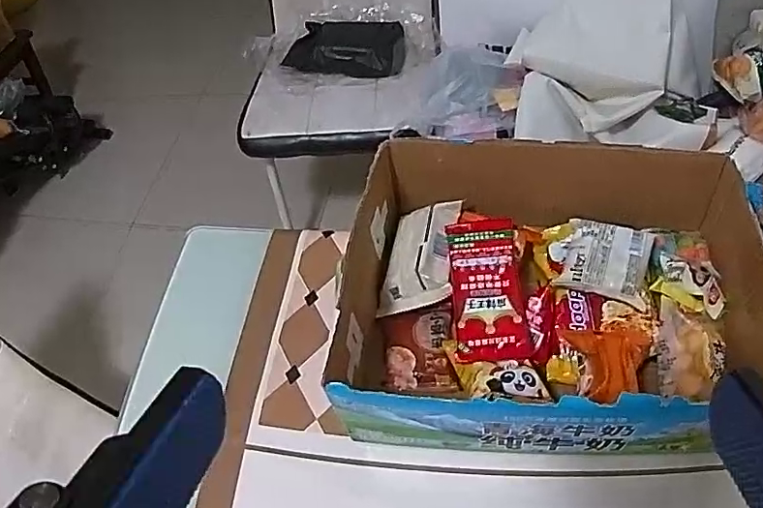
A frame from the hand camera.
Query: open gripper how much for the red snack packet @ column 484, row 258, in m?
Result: around 0.061 m
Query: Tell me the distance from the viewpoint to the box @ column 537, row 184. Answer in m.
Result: around 0.575 m
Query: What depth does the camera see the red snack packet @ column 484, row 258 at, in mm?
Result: around 541 mm
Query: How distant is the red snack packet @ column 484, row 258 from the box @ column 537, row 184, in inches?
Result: around 3.7 in
